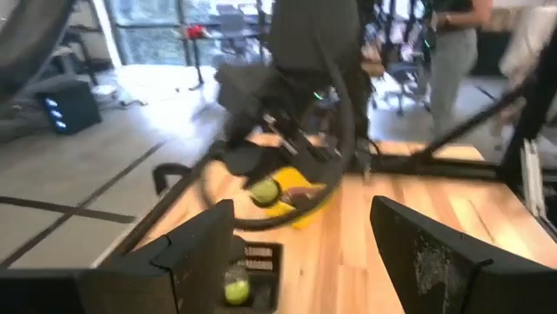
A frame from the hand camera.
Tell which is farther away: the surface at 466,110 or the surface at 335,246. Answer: the surface at 466,110
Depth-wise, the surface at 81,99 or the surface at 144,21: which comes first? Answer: the surface at 81,99
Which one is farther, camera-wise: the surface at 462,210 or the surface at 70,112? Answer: the surface at 70,112
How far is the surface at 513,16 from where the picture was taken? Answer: 3.33 m
